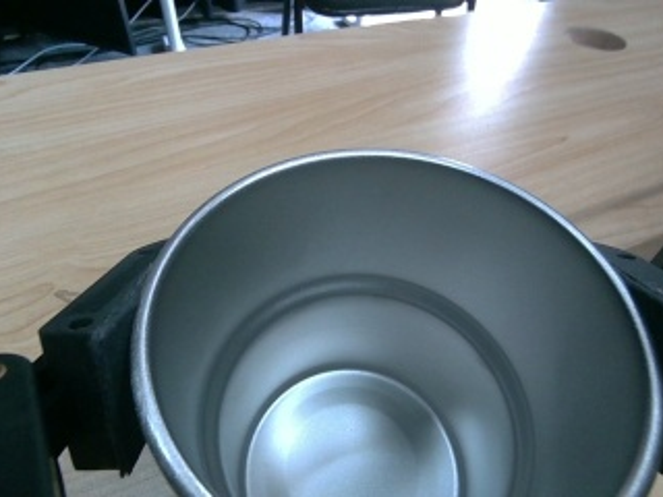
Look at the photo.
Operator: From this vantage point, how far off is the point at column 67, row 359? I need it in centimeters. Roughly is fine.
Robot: 7 cm
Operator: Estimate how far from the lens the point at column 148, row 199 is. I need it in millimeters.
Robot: 213 mm
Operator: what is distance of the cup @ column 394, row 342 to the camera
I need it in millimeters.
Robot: 104 mm
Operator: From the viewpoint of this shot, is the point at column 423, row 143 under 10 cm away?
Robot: no
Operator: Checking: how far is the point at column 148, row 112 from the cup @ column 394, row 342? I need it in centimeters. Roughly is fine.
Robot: 23 cm
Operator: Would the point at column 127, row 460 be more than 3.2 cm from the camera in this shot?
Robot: yes
